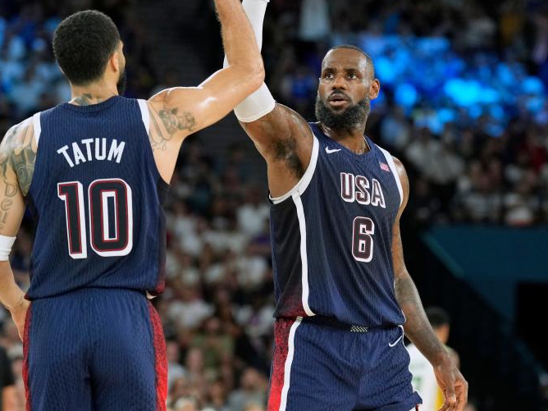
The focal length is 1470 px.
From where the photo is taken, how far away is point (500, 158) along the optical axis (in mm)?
22432

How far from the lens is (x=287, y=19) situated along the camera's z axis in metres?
24.0

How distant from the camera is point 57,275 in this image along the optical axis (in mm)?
5747

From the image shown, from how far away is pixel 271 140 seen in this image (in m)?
6.70

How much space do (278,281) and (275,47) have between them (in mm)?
17087

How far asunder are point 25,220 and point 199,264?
7.88 feet

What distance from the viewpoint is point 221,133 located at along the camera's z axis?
78.4 ft

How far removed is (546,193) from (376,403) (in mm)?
15565

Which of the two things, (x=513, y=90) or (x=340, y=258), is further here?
(x=513, y=90)

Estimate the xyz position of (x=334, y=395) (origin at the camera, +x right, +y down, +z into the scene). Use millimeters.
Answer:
(271, 852, 6636)

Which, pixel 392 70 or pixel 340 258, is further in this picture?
pixel 392 70

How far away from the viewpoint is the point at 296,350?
670cm

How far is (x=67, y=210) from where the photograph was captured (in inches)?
225

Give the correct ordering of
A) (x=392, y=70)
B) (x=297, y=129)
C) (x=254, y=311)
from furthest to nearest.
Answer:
(x=392, y=70)
(x=254, y=311)
(x=297, y=129)

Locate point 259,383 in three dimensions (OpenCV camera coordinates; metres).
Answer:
(-0.16, 2.01, 16.63)

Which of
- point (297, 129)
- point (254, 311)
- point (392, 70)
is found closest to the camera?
point (297, 129)

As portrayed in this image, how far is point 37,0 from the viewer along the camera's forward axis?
884 inches

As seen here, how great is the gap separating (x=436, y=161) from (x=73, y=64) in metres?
16.4

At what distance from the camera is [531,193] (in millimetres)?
21806

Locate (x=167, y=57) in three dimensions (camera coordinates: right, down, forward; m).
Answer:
(-1.76, -2.45, 24.35)

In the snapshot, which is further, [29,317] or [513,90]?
[513,90]

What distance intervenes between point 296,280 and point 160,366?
3.52ft

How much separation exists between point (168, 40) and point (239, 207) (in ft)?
17.0
